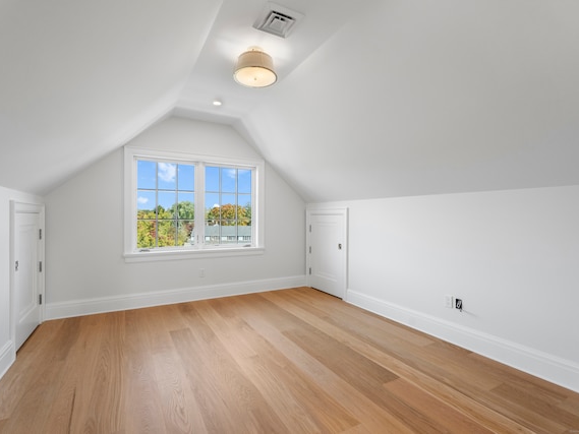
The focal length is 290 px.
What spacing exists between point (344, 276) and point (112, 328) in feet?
9.35

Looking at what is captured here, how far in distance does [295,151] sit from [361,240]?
1.45m

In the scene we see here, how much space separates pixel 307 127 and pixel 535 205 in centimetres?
212

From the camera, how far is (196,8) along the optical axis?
1.64 m

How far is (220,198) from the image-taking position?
4291mm

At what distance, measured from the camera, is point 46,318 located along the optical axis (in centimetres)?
311

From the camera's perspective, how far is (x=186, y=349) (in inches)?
101

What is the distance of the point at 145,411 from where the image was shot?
68.7 inches

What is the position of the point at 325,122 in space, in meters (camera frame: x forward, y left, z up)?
(2.97, -0.36, 0.96)

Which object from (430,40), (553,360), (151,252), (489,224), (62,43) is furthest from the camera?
(151,252)

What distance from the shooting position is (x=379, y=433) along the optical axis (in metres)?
1.61

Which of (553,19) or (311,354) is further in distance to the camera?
(311,354)

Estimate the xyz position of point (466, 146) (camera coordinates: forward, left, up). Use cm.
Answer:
(231, -137, 55)

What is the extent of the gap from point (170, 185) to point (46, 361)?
232 centimetres

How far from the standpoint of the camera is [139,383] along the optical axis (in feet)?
6.64

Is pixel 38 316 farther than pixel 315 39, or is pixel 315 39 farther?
pixel 38 316

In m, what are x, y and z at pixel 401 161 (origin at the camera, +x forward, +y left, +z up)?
(2.83, -1.07, 0.54)

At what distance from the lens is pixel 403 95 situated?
87.0 inches

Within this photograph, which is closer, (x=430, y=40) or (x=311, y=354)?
(x=430, y=40)

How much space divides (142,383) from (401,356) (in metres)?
2.05

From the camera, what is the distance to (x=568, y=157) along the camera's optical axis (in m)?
1.96

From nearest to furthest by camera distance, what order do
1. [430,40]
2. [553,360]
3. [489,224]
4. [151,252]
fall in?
[430,40] < [553,360] < [489,224] < [151,252]

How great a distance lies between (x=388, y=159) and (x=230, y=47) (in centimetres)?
175
